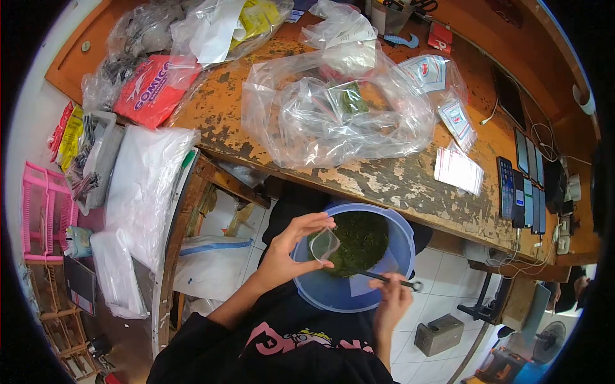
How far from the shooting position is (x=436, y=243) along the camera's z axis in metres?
1.04

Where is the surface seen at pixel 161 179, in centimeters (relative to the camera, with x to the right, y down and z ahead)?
(-28.4, -1.9, 30.7)

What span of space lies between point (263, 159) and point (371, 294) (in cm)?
40.7

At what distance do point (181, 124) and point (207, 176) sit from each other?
0.15 metres

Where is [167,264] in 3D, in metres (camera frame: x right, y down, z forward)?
(-0.312, 0.167, 0.332)

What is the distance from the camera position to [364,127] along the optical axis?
366 millimetres

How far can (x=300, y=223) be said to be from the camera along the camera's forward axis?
258 mm

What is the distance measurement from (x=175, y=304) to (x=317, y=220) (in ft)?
4.14

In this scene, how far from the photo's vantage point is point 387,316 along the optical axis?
0.875ft

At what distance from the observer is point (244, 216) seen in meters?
1.07

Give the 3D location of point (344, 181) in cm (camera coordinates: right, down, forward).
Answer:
(6.8, -1.5, 35.1)

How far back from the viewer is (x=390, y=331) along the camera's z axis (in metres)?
0.26

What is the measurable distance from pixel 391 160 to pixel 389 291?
245mm

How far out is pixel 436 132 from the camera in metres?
0.36

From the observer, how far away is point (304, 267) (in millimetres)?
263

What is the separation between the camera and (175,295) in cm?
88.9

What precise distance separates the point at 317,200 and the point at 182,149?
383mm

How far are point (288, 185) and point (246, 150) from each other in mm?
200
